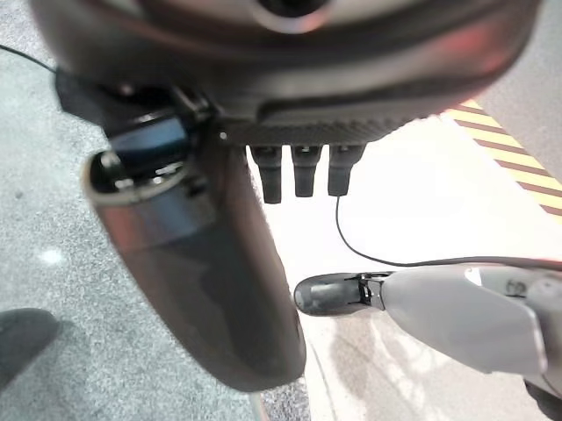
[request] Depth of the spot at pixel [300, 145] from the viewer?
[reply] approx. 7.3 cm
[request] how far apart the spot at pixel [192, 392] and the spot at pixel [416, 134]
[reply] approx. 71.7 cm
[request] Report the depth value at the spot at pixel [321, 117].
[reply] approx. 6.0 cm
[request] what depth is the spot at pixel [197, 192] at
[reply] approx. 6.4 cm
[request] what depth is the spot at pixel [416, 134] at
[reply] approx. 65.4 cm
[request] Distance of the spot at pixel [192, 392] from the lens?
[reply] approx. 42.3 cm
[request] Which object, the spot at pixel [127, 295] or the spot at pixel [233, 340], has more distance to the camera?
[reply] the spot at pixel [127, 295]
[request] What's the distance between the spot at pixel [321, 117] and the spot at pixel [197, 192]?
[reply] approx. 3.4 cm
